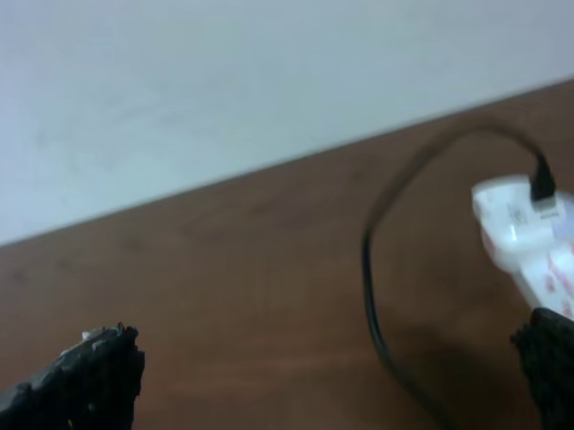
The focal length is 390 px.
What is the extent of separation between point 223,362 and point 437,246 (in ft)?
0.74

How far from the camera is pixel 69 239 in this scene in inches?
25.31

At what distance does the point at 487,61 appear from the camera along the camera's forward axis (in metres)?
0.49

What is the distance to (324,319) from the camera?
0.35 meters

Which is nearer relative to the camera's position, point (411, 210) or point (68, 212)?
point (411, 210)

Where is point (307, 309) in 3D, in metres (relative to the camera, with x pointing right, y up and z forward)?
(0.020, -0.089, 0.364)

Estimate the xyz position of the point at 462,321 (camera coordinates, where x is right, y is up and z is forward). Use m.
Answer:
(0.139, -0.085, 0.298)

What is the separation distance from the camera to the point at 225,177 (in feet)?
2.02

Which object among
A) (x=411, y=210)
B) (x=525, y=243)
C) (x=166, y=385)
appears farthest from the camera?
(x=411, y=210)

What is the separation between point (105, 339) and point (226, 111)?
1.601 ft

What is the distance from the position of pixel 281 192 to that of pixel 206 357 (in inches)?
9.51

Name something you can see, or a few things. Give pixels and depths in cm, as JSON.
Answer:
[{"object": "socket", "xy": [571, 274], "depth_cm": 26.5}]

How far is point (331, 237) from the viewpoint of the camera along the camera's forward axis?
0.43m

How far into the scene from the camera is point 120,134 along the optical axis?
571 mm

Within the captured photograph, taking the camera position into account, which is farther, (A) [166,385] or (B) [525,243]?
(A) [166,385]

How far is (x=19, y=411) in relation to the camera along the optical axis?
0.220 ft

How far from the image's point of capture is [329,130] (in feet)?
1.84

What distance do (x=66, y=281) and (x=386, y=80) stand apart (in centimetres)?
51.5
